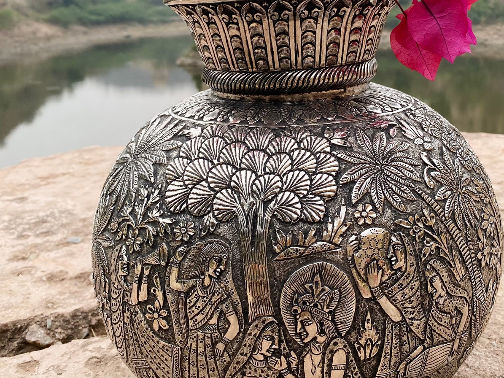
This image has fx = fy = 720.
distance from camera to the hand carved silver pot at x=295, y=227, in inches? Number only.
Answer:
14.6
